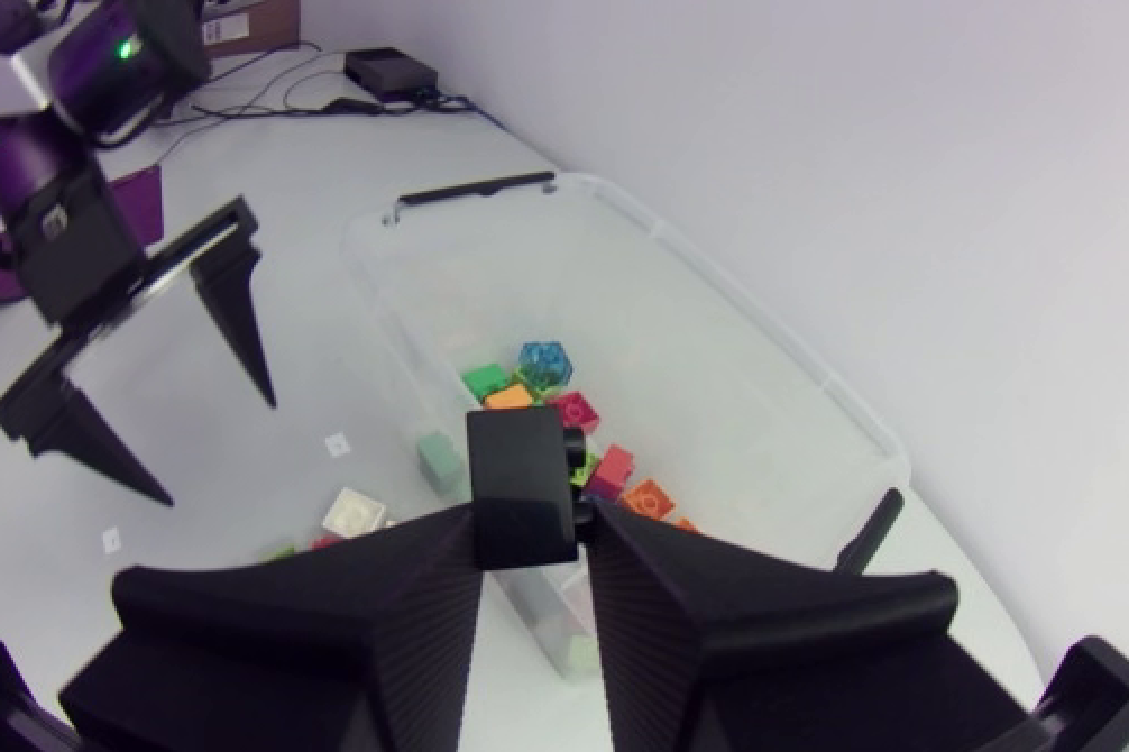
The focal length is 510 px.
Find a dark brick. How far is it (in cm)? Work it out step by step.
Location: (517, 485)
Endpoints: (521, 408), (535, 567)
Apparent size = sqrt((535 - 521)^2 + (567 - 408)^2) = 160 px
Real size: about 3.4 cm
Depth = focal length * real size / apparent size = 510 * 3.4 / 160 = 10.8 cm
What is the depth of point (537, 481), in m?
0.106
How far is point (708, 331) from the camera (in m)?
0.298
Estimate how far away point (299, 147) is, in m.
0.655
